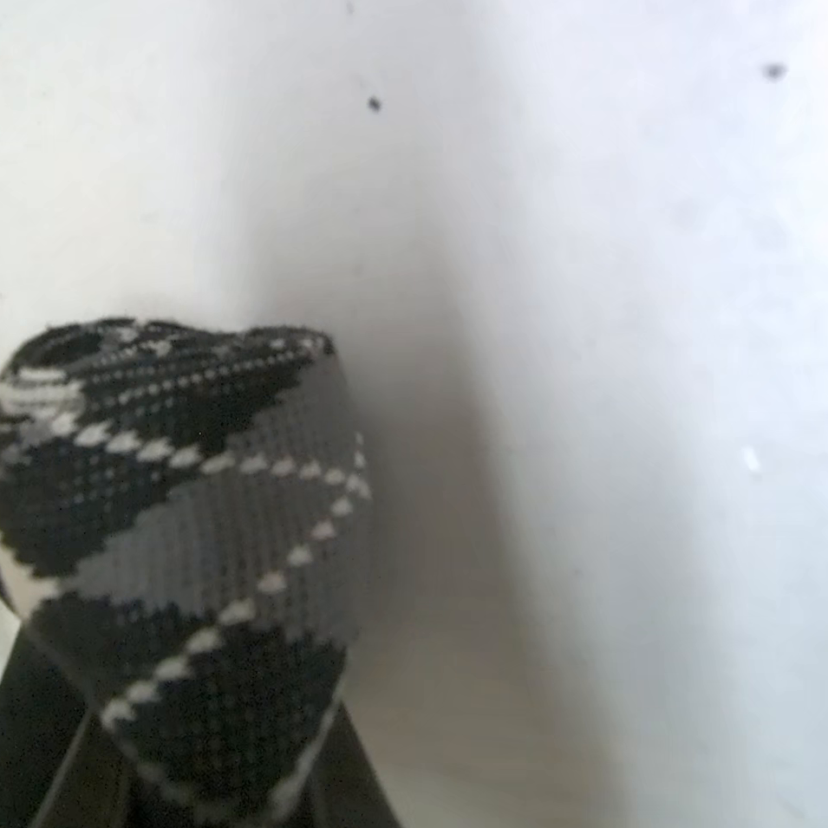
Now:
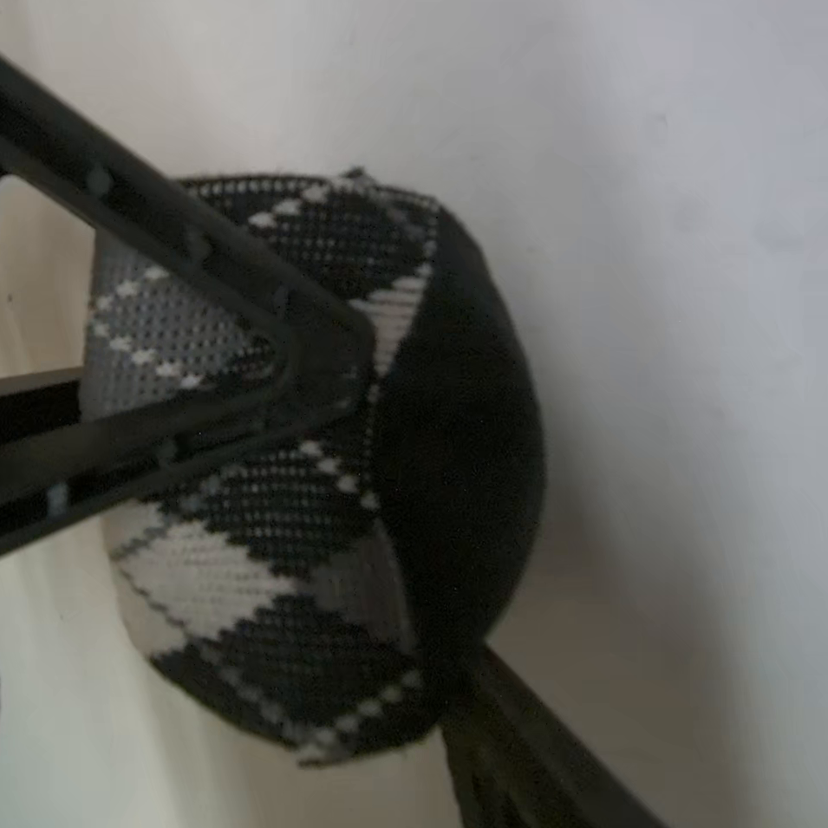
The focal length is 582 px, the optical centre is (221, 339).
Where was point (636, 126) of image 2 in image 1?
[719, 478]
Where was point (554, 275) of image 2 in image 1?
[598, 608]
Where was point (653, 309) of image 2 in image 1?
[719, 681]
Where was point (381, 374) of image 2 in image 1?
moved
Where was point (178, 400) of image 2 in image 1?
moved
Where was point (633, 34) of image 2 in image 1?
[724, 372]
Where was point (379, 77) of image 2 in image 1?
[387, 323]
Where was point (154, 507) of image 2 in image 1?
moved
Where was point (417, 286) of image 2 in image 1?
moved
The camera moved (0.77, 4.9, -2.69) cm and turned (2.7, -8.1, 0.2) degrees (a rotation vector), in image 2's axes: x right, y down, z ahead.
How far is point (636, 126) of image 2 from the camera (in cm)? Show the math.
In image 1: (719, 478)
Lens distortion: small, but non-square pixels can throw off triangulation
Depth by eye ≈ 8.8 cm
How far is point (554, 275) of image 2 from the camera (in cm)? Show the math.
In image 1: (598, 608)
Lens distortion: small, but non-square pixels can throw off triangulation
Depth by eye ≈ 9.9 cm
